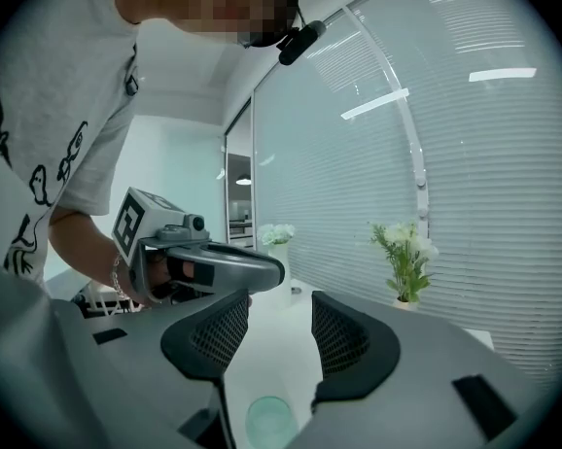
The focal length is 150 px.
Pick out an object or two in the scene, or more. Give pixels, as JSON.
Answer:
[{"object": "cup", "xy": [270, 422]}]

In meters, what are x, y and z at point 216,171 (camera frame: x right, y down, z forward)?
(-0.924, -0.756, 1.923)

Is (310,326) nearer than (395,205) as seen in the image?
Yes

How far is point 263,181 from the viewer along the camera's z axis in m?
1.12

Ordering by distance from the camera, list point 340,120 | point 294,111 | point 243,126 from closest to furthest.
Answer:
1. point 340,120
2. point 294,111
3. point 243,126

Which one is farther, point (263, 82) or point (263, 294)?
point (263, 82)

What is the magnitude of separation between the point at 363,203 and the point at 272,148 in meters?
0.76

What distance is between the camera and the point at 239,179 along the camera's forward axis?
2.03 metres

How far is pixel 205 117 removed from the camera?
179.2 centimetres

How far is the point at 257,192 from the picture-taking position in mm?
1209

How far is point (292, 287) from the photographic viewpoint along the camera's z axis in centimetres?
65.1

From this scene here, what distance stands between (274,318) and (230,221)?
1.78 metres

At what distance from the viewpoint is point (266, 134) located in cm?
103.9

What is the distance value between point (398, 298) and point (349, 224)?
374 millimetres

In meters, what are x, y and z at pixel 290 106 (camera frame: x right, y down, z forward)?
(0.066, -0.781, 0.812)

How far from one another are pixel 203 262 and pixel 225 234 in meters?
2.06

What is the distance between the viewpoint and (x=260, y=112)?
1.10 metres

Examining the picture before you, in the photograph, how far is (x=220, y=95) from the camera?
1.89 m
